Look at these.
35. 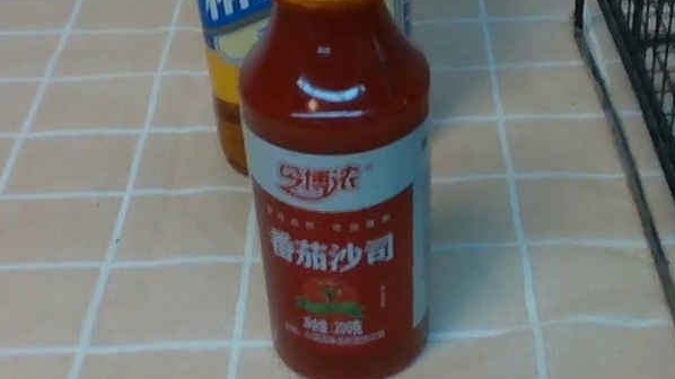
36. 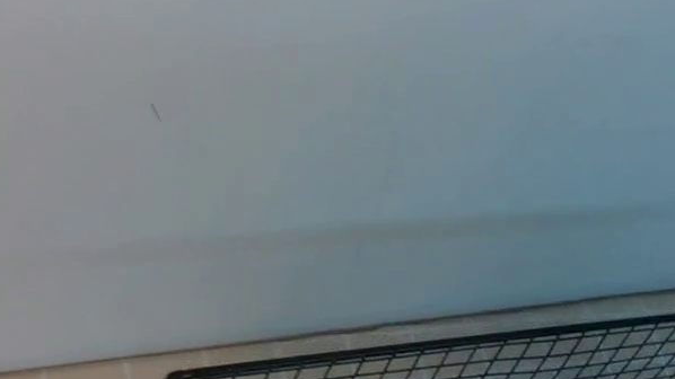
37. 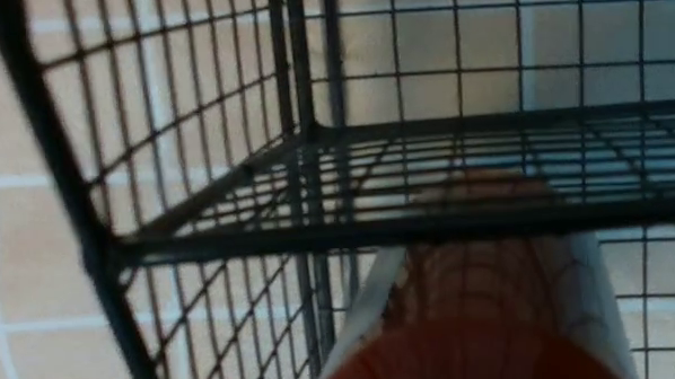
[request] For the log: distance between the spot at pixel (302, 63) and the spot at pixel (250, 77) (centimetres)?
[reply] 1.4 centimetres
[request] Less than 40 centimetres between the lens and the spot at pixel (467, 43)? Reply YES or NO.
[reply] YES
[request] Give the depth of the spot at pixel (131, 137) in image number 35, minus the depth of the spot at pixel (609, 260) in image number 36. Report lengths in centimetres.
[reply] -25.9 centimetres
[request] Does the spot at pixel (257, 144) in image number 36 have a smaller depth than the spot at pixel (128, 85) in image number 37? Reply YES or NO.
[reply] NO
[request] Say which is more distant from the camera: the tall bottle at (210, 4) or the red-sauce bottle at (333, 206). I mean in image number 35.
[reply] the tall bottle
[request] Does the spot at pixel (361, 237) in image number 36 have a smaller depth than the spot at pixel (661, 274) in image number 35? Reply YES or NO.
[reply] NO
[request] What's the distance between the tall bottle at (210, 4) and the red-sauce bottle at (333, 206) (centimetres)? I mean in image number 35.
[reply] 11.8 centimetres
